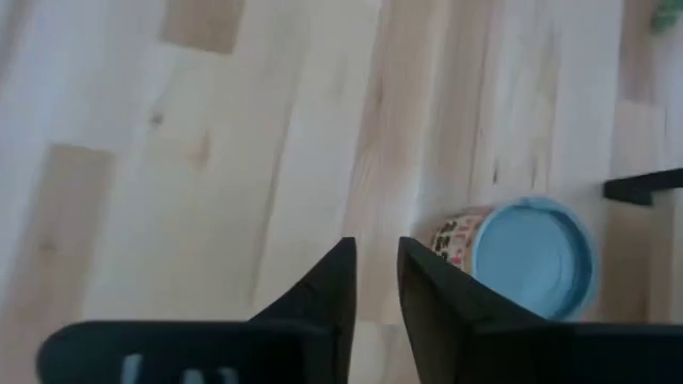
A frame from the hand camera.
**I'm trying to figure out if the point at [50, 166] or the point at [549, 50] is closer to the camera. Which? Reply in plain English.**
The point at [50, 166] is nearer.

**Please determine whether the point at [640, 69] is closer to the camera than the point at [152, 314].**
no

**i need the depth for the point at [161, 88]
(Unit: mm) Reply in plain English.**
It's about 213 mm away.

